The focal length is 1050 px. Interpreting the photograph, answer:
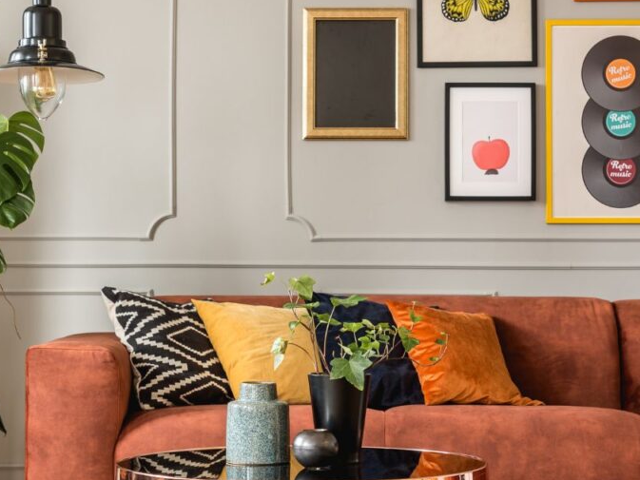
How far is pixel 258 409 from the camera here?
6.89 feet

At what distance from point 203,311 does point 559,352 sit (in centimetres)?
121

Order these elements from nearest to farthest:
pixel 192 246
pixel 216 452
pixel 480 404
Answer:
pixel 216 452 < pixel 480 404 < pixel 192 246

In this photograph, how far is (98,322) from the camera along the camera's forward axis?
13.4ft

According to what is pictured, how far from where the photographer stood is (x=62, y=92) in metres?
2.93

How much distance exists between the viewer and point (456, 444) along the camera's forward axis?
9.75 feet

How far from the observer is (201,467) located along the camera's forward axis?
6.90 feet

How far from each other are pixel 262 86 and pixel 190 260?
0.74m

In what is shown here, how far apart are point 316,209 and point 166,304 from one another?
0.86 meters

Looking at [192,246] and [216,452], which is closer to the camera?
[216,452]

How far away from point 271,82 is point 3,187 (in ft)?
4.27

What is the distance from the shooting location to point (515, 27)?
4107mm

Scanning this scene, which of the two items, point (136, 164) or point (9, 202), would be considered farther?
point (136, 164)

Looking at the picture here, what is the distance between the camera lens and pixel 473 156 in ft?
13.4

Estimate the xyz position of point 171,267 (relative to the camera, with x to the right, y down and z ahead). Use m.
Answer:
(-0.58, 0.11, 4.08)

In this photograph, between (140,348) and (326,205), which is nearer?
(140,348)

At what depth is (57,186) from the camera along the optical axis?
410cm

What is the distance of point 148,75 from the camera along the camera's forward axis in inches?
162

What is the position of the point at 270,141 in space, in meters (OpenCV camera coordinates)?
(-0.19, -0.39, 4.10)

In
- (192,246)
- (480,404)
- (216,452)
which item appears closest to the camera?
(216,452)

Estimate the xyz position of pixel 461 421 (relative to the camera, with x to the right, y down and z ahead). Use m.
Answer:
(0.41, 0.52, 3.00)

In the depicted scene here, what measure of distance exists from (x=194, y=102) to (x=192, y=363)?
1255mm

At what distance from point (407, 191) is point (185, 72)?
0.99m
